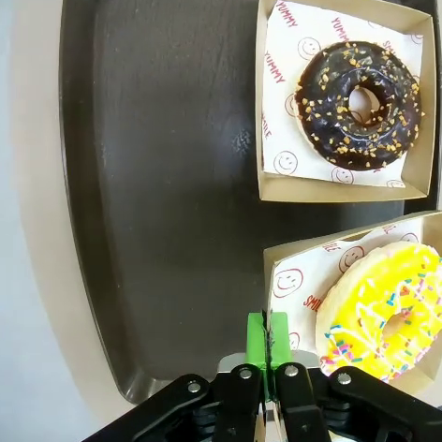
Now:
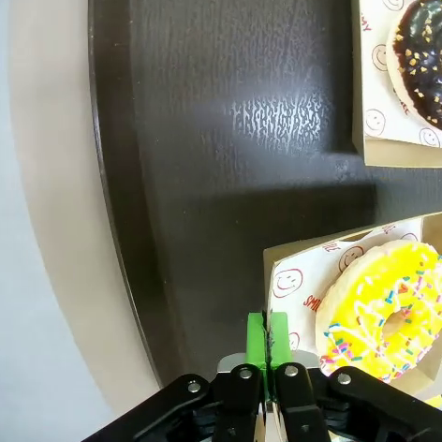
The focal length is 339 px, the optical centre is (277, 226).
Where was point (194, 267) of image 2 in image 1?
[140, 277]
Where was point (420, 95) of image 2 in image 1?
[316, 138]
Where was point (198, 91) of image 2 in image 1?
[141, 139]
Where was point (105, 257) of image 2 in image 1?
[75, 263]
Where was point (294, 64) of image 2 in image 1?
[216, 115]
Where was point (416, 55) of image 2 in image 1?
[311, 103]
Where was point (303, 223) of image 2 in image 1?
[228, 247]
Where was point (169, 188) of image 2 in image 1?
[120, 213]
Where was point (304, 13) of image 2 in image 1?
[226, 71]
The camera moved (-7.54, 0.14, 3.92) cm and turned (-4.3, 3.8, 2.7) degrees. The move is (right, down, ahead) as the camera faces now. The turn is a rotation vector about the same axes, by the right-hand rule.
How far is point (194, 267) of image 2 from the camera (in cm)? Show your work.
Same point in image 1: (140, 277)
Lens distortion: too large to triangulate
Estimated depth ≈ 22.5 cm
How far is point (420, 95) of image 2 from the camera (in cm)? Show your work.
Same point in image 1: (316, 138)
Lens distortion: too large to triangulate
Estimated depth ≈ 17.7 cm
